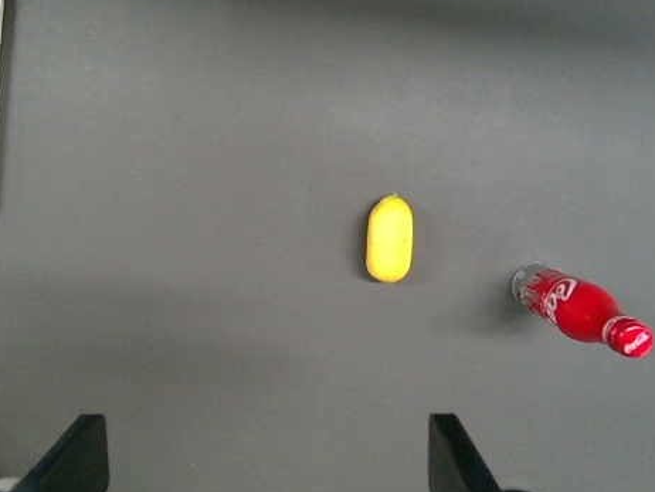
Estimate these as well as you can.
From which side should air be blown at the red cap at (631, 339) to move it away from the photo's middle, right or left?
Left.
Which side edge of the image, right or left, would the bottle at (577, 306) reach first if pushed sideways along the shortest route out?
Right.
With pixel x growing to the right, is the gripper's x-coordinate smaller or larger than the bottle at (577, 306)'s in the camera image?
Smaller.
